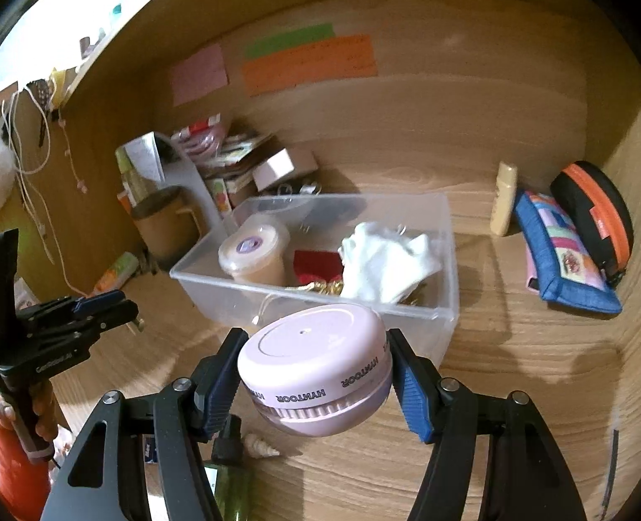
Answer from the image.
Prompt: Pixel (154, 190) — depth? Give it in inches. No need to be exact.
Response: 14 in

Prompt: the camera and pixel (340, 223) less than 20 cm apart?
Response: No

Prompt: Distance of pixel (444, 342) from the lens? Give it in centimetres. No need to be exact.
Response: 15 cm

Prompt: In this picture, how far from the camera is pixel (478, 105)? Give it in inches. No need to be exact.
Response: 10 in

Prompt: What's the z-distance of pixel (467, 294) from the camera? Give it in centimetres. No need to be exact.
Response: 24 cm

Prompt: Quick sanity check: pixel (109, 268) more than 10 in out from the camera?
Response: Yes

